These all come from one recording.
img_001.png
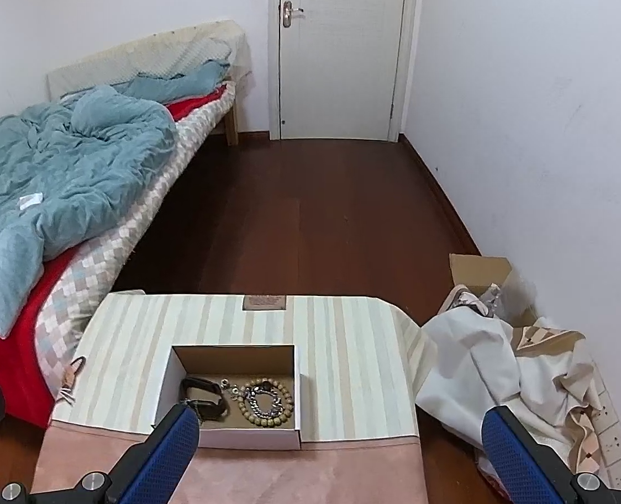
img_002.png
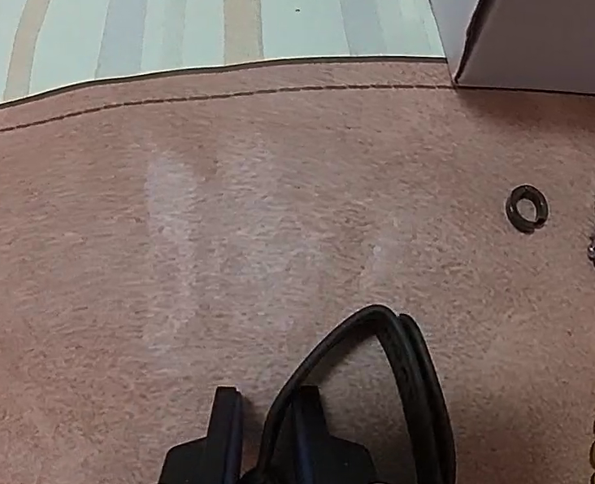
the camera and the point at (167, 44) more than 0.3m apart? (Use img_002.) No.
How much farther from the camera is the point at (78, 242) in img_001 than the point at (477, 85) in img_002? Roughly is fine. 0.51m.
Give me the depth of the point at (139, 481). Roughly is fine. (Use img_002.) ~0.12m.
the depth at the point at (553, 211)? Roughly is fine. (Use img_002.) ~0.14m.
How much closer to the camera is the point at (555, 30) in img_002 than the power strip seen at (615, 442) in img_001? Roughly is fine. 0.32m.
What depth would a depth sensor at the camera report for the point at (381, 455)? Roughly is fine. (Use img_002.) ~0.12m.
